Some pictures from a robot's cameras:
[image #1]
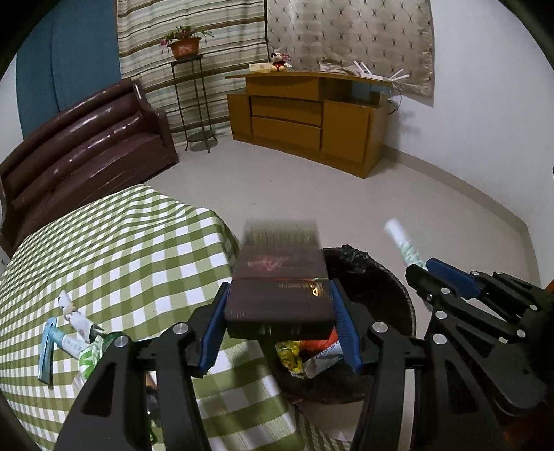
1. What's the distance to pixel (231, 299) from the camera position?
10.0 cm
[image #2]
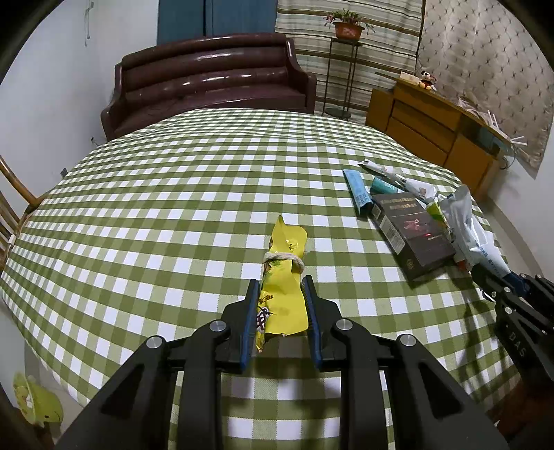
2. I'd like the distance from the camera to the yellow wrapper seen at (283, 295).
10.7 cm
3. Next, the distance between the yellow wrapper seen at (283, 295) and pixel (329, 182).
16.5 cm
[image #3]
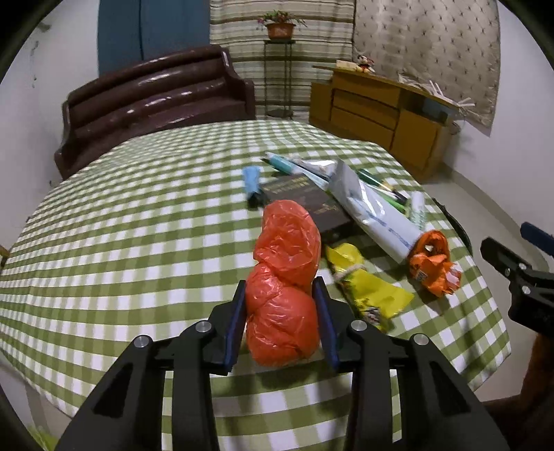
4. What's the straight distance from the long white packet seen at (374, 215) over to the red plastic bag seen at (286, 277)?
9.8 cm
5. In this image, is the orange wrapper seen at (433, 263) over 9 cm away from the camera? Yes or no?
yes
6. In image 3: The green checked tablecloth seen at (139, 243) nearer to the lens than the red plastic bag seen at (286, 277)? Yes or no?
no
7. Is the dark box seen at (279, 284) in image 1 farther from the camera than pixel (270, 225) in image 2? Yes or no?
no
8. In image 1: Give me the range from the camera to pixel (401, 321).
23.9 cm
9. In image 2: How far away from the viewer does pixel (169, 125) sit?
41.0 cm
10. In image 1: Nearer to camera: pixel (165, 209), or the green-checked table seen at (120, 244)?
the green-checked table seen at (120, 244)
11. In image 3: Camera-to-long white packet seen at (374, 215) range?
15.8 cm
